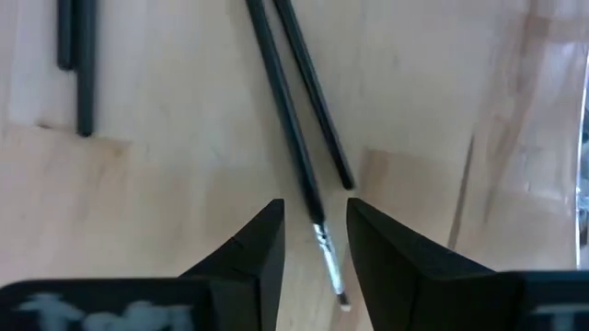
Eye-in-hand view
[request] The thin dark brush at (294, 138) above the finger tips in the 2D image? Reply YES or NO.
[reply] YES
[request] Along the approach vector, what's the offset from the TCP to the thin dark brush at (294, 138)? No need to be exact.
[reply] 0.01 metres
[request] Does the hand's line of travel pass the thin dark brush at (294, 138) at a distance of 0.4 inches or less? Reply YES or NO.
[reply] NO
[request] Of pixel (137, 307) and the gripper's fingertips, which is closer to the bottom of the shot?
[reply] pixel (137, 307)
